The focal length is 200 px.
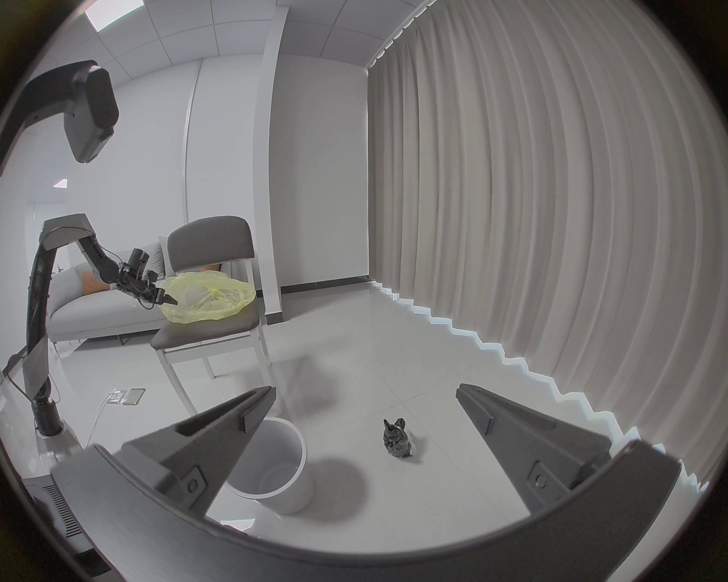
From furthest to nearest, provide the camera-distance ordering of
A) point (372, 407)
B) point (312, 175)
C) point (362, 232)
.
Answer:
point (362, 232) → point (312, 175) → point (372, 407)

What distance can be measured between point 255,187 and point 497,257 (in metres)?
1.60

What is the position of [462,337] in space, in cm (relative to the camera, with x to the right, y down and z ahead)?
(68.3, 31.5, 125.0)

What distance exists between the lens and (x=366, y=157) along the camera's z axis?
2109mm

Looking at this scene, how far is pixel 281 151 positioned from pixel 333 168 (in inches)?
23.96

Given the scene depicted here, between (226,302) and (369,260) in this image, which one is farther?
(369,260)

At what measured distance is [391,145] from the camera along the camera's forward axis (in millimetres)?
1676

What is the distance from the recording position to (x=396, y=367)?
3.285 feet

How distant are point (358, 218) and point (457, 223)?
134.3 cm

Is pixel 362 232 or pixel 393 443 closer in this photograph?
pixel 393 443

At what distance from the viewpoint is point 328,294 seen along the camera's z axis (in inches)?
84.00

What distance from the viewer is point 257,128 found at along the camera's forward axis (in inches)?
40.78

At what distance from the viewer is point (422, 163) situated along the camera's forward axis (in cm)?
133.4

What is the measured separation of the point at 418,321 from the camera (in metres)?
1.50

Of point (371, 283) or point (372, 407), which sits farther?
point (371, 283)

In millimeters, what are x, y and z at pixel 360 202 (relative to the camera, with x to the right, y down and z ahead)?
(-39, -1069, 2239)

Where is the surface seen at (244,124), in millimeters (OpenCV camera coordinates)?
(-1246, -1741, 1462)

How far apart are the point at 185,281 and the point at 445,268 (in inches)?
57.84

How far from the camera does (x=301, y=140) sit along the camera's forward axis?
1767mm

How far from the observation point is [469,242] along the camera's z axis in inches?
43.71

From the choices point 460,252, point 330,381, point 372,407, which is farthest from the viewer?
point 460,252

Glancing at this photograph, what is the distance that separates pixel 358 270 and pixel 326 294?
1.828ft

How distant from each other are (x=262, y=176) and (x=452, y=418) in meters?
1.76
